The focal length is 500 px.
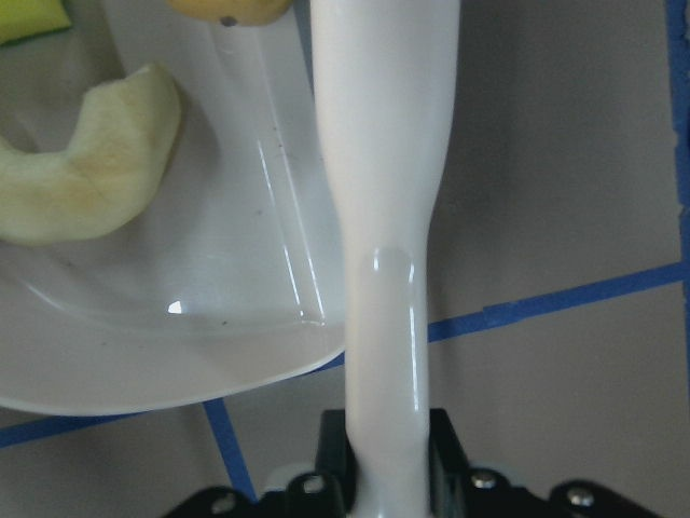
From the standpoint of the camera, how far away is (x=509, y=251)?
22.7 cm

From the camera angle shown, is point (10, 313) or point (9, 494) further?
point (9, 494)

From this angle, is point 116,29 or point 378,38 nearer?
point 378,38

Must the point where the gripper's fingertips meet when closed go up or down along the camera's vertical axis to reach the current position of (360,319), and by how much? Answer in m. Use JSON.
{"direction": "up", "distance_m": 0.042}

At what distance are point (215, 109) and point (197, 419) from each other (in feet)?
0.471

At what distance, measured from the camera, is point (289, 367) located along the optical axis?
227 millimetres

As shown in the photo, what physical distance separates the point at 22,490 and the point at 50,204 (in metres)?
0.159

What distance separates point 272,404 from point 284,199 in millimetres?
99

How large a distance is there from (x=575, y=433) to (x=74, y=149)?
0.260m

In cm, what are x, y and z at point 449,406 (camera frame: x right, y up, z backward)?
(5.0, -7.2, -24.6)

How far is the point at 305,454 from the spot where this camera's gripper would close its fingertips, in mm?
102

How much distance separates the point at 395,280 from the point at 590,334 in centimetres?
15.5

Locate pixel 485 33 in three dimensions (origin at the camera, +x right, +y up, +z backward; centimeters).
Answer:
(5.6, 9.1, -20.2)

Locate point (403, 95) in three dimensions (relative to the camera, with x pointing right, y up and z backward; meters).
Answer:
(0.014, 0.041, -0.124)

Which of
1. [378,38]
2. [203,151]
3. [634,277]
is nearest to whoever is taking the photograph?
[378,38]

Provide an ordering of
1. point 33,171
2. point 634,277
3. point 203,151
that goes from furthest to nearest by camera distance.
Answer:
point 634,277 → point 203,151 → point 33,171

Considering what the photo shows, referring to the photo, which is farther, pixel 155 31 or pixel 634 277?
pixel 634 277

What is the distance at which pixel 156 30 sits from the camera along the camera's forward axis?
0.640 feet

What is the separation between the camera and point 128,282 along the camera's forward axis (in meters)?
0.221

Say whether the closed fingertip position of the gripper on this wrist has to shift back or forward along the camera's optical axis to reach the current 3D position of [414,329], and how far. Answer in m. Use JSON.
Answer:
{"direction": "back", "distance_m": 0.029}

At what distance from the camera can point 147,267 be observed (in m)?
0.220

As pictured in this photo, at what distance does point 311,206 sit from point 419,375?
104 mm

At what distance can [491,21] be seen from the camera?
0.657 ft

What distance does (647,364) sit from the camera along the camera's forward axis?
247 millimetres

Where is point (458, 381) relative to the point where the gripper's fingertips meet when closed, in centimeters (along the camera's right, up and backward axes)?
(4.2, -0.1, -8.3)

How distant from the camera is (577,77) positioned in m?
0.208

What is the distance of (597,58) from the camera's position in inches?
8.15
